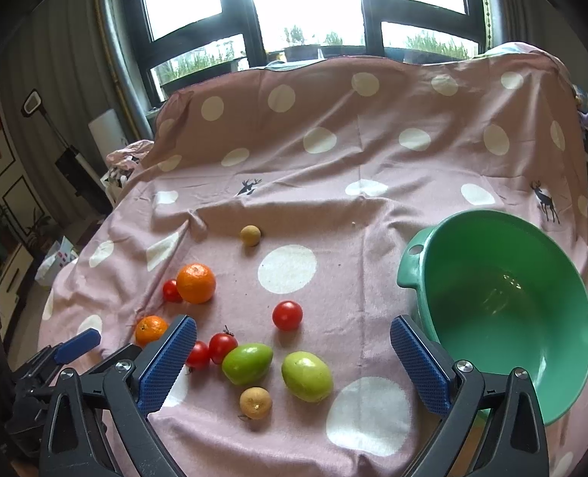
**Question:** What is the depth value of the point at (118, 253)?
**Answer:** 338 millimeters

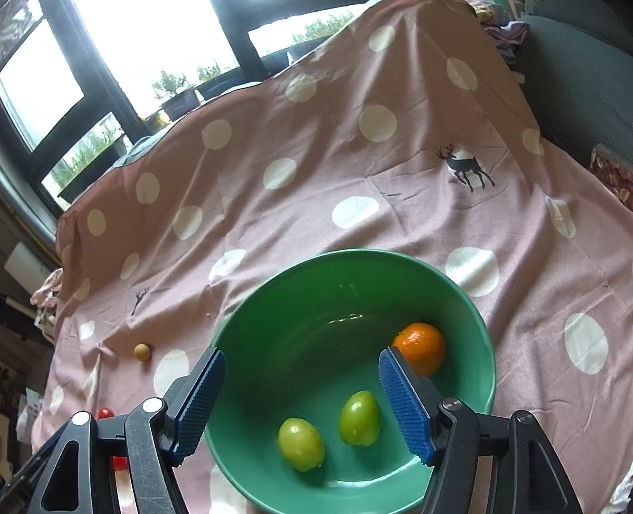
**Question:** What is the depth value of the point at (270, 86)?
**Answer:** 494 millimeters

